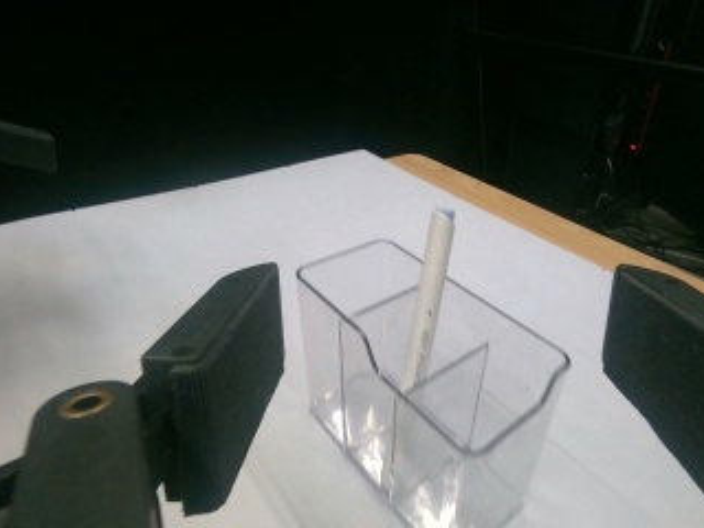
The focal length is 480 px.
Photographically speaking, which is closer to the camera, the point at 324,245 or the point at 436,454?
the point at 436,454

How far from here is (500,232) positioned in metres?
0.506

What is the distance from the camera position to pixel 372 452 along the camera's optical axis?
239 millimetres

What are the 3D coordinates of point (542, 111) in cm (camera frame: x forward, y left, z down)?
(166.2, -68.4, -54.9)

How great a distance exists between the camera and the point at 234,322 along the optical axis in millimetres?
77

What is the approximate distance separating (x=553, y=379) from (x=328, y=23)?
97.3cm

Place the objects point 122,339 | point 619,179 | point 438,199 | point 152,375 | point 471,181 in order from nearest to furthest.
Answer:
point 152,375
point 122,339
point 438,199
point 471,181
point 619,179

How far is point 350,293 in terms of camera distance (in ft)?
0.903

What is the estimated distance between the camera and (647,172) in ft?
6.368

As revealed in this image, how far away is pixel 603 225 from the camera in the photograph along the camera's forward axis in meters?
2.007

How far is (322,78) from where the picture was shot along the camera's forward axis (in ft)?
3.349

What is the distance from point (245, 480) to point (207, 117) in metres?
0.745

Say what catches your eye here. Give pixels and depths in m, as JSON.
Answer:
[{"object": "holder", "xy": [432, 386], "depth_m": 0.214}]

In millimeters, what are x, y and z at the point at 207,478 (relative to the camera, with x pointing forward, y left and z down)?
(69, 20, 30)

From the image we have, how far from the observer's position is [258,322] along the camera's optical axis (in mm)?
85

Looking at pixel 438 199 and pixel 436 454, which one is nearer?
pixel 436 454

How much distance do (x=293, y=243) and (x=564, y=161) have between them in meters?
1.508

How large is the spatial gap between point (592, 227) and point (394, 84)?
121.8 cm
